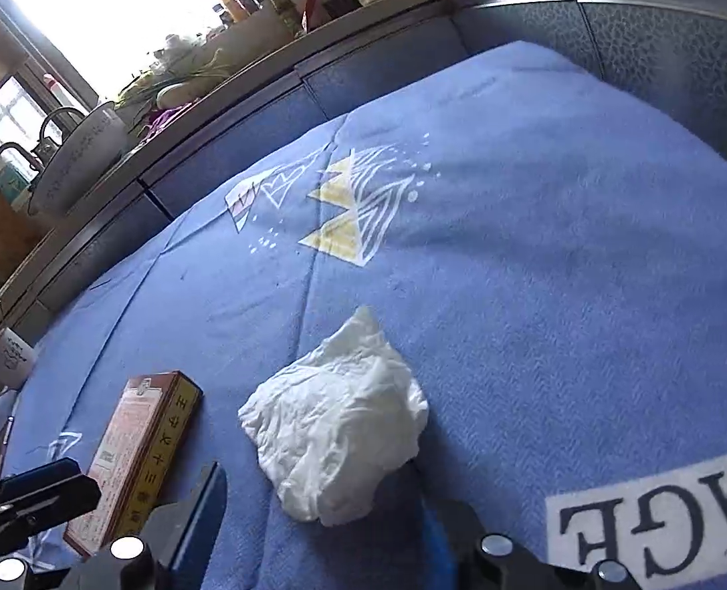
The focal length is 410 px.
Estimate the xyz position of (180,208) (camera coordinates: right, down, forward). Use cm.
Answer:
(-36.7, -19.0, 77.7)

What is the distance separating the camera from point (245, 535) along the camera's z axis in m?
0.154

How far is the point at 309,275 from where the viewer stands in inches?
10.62

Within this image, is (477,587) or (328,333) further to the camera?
(328,333)

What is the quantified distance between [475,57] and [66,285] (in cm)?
87.8

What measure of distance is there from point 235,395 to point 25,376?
1.839 ft

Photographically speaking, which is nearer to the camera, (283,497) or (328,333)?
(283,497)

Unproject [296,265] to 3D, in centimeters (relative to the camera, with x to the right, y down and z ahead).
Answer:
(-4.6, -2.1, 28.6)

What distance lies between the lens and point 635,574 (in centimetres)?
8.3

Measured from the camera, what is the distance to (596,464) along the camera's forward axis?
11.5 cm

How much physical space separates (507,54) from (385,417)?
43.1 cm

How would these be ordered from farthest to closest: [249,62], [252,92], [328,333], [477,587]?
[249,62]
[252,92]
[328,333]
[477,587]

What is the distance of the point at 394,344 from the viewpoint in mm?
194

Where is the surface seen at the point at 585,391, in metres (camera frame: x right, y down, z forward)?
(0.084, 0.032, 0.134)

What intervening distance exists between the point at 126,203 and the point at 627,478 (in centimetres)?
87.1

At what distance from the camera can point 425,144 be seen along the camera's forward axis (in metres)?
0.303

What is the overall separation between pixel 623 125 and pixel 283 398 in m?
0.255

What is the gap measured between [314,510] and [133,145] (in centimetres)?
104.9

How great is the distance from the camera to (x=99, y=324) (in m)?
0.450

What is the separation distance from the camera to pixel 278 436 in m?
0.146

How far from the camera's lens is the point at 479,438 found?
0.469 ft

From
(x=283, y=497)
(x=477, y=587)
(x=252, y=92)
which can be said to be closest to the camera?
(x=477, y=587)
